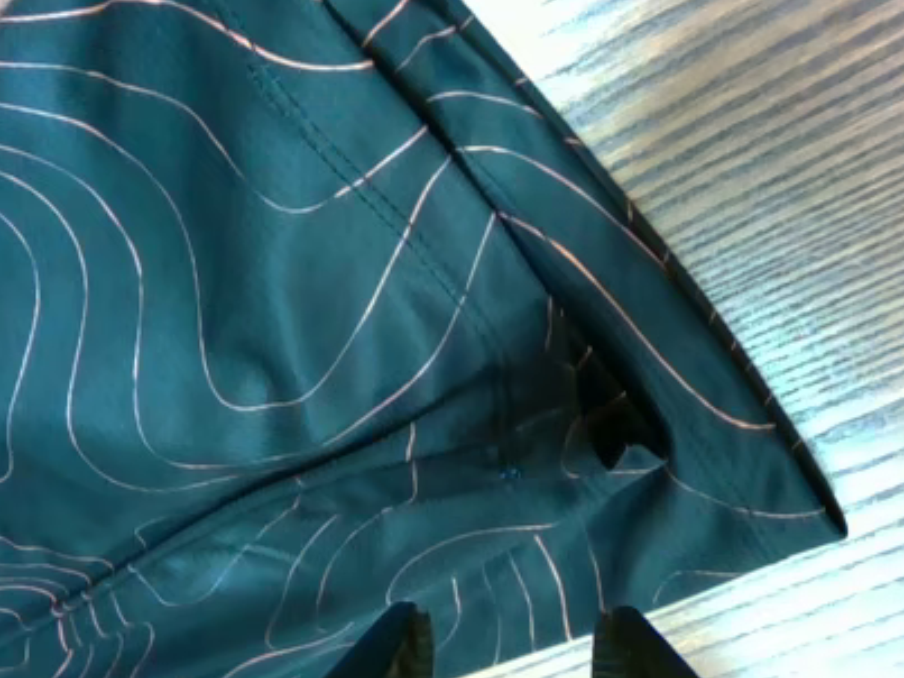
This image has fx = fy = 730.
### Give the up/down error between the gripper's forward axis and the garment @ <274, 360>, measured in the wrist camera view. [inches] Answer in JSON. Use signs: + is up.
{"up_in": 0.2}

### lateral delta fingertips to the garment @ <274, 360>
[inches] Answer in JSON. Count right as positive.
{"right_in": -2.1}

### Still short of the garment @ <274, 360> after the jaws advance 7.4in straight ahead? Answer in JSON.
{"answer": false}

